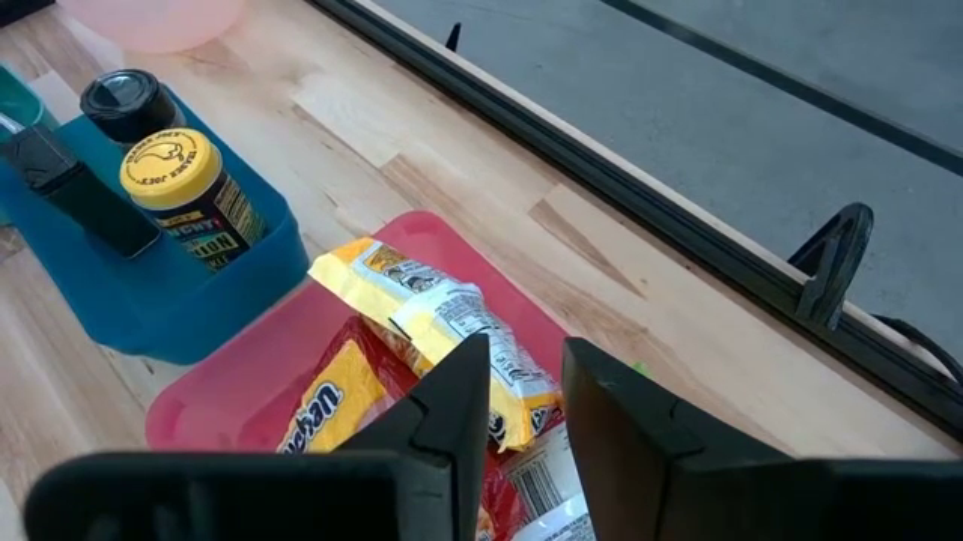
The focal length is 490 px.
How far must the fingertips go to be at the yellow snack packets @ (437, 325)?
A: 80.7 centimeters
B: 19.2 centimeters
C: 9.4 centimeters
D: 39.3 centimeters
C
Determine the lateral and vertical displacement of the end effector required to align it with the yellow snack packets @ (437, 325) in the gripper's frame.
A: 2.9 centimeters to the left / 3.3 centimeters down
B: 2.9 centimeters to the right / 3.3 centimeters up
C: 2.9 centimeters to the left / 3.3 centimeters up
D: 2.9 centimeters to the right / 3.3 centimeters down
A
